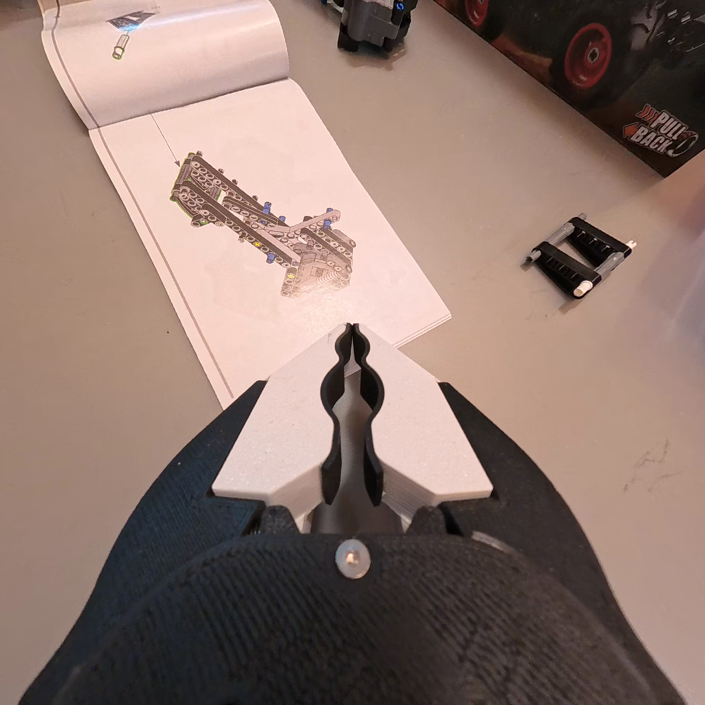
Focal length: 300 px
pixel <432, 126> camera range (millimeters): 206
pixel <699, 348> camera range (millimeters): 179
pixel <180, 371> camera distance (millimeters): 141
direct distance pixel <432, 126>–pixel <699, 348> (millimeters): 221
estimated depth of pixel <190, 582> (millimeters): 47
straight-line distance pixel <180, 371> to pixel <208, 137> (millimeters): 144
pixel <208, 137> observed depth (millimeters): 179
